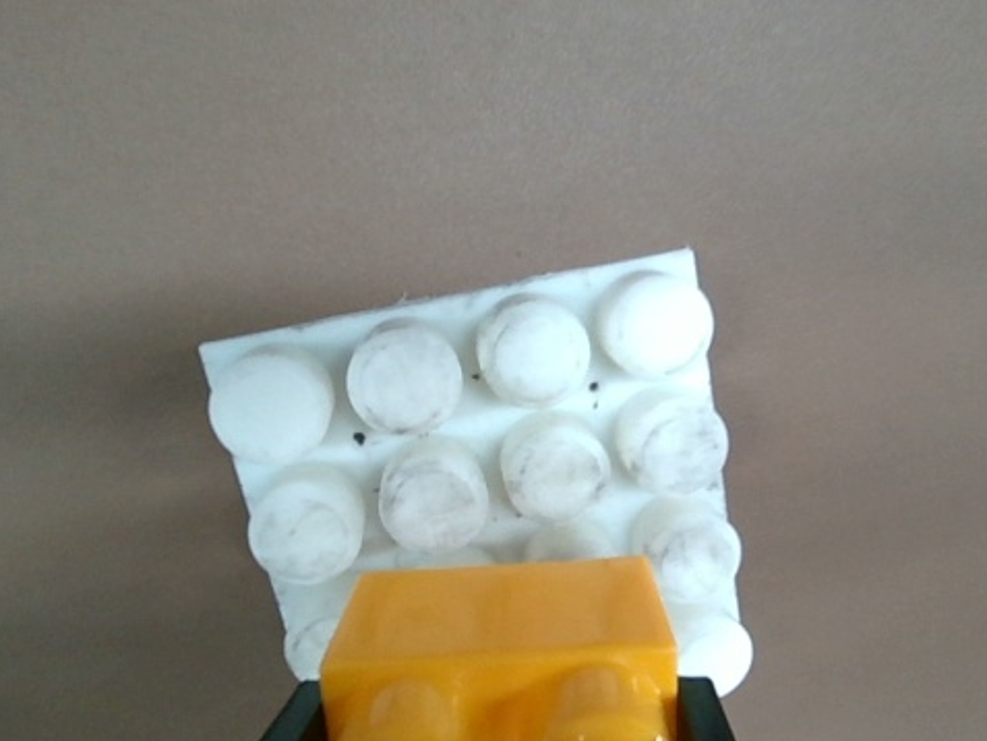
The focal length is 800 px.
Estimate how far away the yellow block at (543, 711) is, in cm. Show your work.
Actual size ≈ 6.0 cm
Endpoints: (327, 725), (676, 704)
Apparent size = √((676 - 327)² + (725 - 704)²) = 350 px
Distance from the camera = focal length × actual size / apparent size = 800 × 6.0 / 350 = 13.7 cm
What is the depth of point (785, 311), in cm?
22.0
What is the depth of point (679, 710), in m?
0.143
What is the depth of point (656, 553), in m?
0.197
